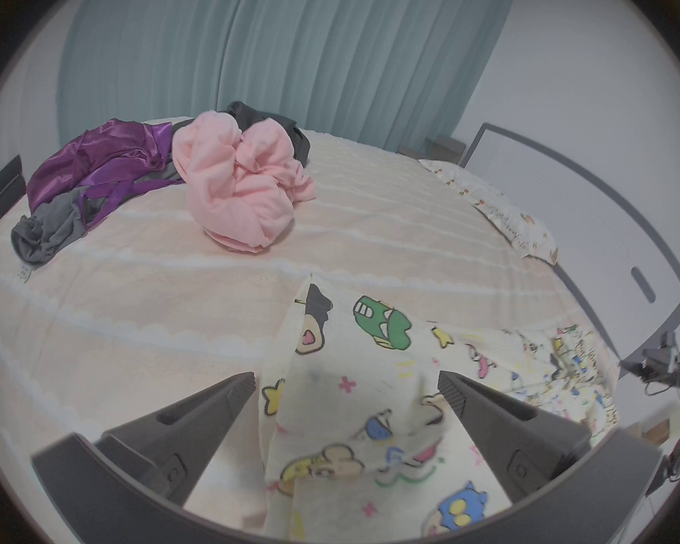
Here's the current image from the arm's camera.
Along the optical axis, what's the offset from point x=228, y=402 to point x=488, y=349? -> 3.6 in.
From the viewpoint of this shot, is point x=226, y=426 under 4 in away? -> Yep.
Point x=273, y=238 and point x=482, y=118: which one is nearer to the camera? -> Point x=273, y=238.
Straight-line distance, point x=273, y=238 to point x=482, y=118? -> 63.6 in.
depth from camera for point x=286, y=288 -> 6.4 in.
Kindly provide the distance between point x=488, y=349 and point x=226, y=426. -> 8.6 in.
